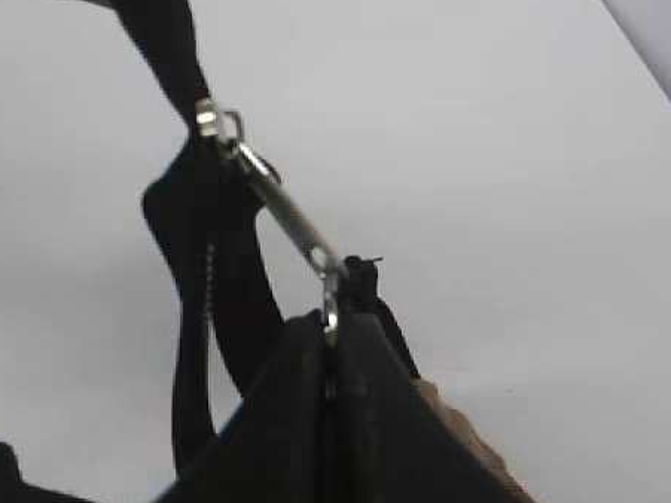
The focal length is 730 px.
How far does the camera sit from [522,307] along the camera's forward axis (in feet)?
1.277

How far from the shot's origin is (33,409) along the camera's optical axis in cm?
35.1

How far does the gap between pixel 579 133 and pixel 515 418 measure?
0.633 feet

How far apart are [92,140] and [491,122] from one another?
0.244 meters

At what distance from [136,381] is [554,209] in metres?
0.248

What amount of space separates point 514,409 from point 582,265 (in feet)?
0.312

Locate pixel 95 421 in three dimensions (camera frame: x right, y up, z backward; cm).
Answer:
(-11.2, -8.0, -34.8)

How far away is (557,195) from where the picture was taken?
42.7cm

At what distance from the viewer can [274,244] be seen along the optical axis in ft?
1.322

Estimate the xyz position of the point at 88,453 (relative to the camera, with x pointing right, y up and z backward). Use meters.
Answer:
(-0.113, -0.092, -0.341)

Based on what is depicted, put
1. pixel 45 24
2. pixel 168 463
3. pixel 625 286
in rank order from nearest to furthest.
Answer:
pixel 168 463
pixel 625 286
pixel 45 24

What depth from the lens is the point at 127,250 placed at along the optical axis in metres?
0.399

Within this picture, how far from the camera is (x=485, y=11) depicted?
20.13 inches

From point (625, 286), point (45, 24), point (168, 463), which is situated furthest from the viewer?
point (45, 24)

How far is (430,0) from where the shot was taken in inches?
20.29

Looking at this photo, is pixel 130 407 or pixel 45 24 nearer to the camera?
pixel 130 407

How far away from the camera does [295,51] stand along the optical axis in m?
0.484

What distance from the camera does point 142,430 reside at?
1.139 ft

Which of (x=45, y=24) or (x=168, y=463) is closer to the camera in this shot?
(x=168, y=463)

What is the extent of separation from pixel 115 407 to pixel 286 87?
225mm

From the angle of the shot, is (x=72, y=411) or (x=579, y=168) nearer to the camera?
(x=72, y=411)

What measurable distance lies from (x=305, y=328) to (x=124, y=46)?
1.376 ft

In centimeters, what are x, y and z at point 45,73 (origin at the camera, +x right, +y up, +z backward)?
(-18.5, 11.4, -46.7)
